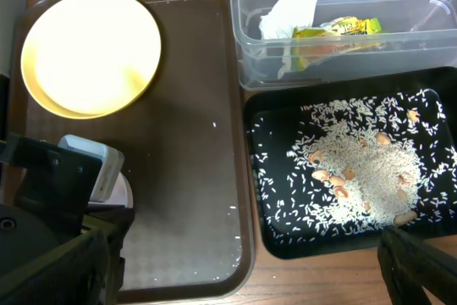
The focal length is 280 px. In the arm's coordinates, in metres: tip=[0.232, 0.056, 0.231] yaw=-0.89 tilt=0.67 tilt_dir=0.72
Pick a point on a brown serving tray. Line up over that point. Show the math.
Brown serving tray: pixel (188, 250)
Going straight down, the gripper lands at: (245, 228)
Error right in the image ≈ -0.067 m
Error up in the image ≈ -0.026 m
Image right, in the arm's axes = (cos(yaw), sin(yaw)) = (cos(-0.89), sin(-0.89)) = (0.629, -0.777)
Image up, in the arm's axes = (-sin(yaw), cos(yaw)) = (0.777, 0.629)
Move = error right · image right + error up · image up = -0.067 · (0.629, -0.777) + (-0.026) · (0.777, 0.629) = (-0.062, 0.036) m
New position = tip + move = (0.232, 0.056) + (-0.062, 0.036) = (0.170, 0.092) m
Length of the move = √((-0.062)² + 0.036²) = 0.072 m
Lined up already (within 0.02 m)? 0.072 ≥ 0.02, so no
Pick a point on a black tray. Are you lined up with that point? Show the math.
Black tray: pixel (444, 80)
Going straight down, the gripper lands at: (245, 228)
Error right in the image ≈ 0.246 m
Error up in the image ≈ 0.179 m
Image right, in the arm's axes = (cos(yaw), sin(yaw)) = (cos(-0.89), sin(-0.89)) = (0.629, -0.777)
Image up, in the arm's axes = (-sin(yaw), cos(yaw)) = (0.777, 0.629)
Move = error right · image right + error up · image up = 0.246 · (0.629, -0.777) + 0.179 · (0.777, 0.629) = (0.294, -0.079) m
New position = tip + move = (0.232, 0.056) + (0.294, -0.079) = (0.526, -0.023) m
Length of the move = √(0.294² + (-0.079)²) = 0.304 m
Lined up (within 0.02 m)? 0.304 ≥ 0.02, so no
